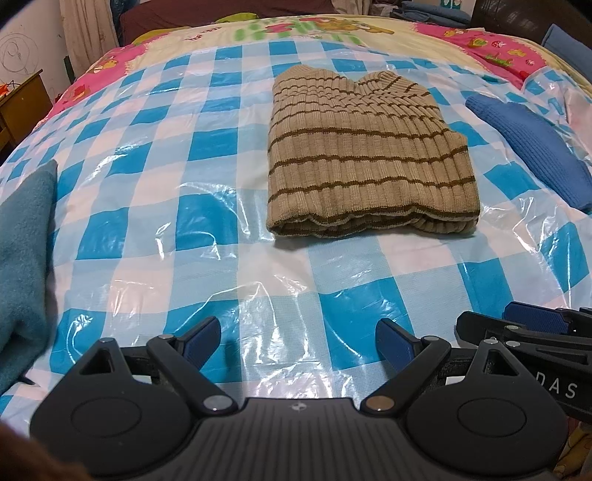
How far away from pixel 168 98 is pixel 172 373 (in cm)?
44.2

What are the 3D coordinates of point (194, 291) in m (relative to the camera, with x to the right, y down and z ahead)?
(-0.075, 0.026, 0.188)

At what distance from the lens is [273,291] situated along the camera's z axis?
0.186m

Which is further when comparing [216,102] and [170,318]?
[216,102]

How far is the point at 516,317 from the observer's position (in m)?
0.149

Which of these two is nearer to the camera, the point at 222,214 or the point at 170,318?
the point at 170,318

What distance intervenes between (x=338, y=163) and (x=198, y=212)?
12.5cm

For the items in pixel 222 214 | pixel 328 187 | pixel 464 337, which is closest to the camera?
pixel 464 337

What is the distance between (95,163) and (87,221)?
0.343 ft

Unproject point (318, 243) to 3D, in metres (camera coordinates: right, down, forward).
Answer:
(0.016, -0.009, 0.211)

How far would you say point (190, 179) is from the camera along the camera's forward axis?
0.248m

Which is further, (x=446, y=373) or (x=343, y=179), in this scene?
(x=343, y=179)

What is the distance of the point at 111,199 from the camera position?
0.778 ft

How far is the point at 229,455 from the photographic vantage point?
0.042m

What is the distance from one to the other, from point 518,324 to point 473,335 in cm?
3.2

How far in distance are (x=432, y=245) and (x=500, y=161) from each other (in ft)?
0.585

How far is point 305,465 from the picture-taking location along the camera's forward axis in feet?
0.134

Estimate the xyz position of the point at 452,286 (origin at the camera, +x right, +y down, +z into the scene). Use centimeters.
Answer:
(11.2, 2.3, 17.6)

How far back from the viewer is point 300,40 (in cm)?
46.0

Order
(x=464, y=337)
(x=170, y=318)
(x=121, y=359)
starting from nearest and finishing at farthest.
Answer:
(x=121, y=359)
(x=464, y=337)
(x=170, y=318)

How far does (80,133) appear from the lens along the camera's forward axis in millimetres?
316

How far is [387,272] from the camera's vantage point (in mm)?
187

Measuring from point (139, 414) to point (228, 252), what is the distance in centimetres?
16.4
